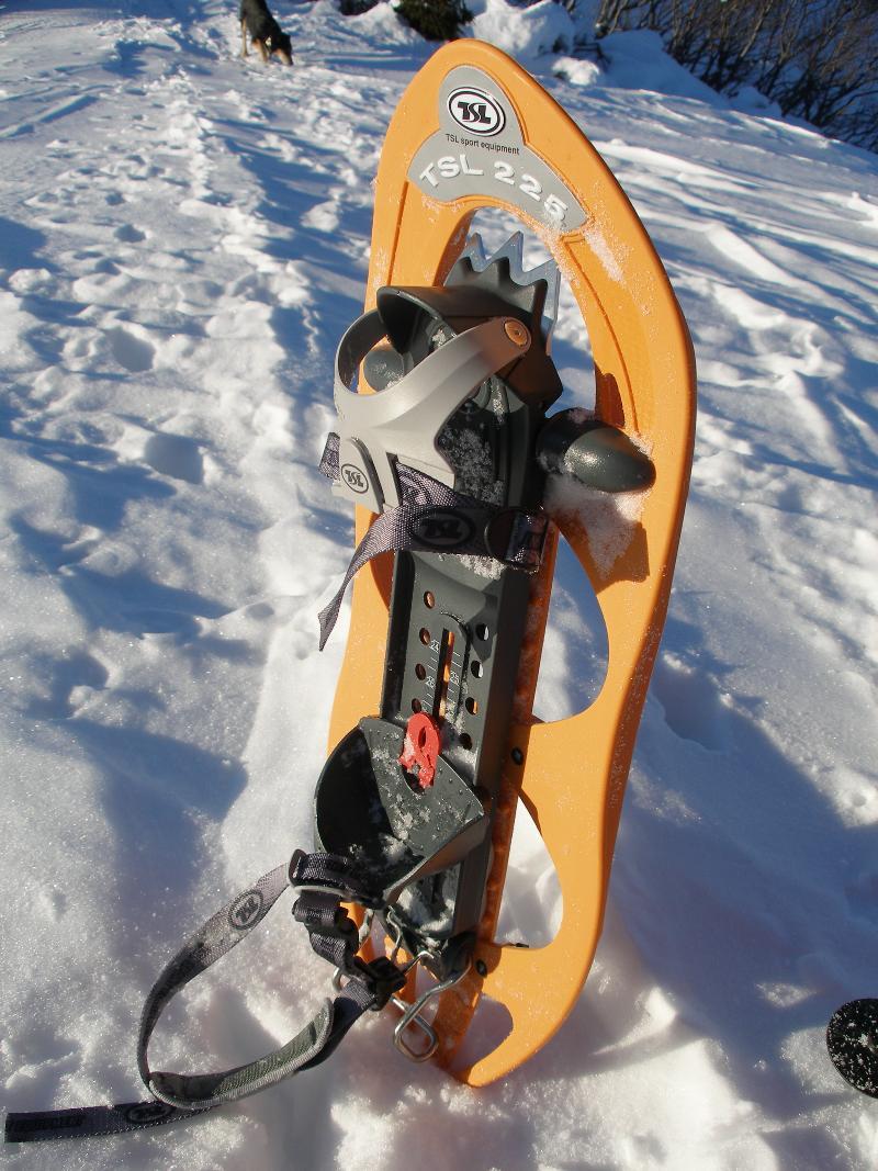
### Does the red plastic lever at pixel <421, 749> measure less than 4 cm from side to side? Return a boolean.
true

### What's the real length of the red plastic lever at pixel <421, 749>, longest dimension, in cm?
4.8 cm

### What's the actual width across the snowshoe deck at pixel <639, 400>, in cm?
18.8 cm

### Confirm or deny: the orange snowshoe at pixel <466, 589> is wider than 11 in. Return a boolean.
false

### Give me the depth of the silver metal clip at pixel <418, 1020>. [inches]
31.2 in

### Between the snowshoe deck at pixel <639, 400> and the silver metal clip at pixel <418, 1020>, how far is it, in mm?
421 mm

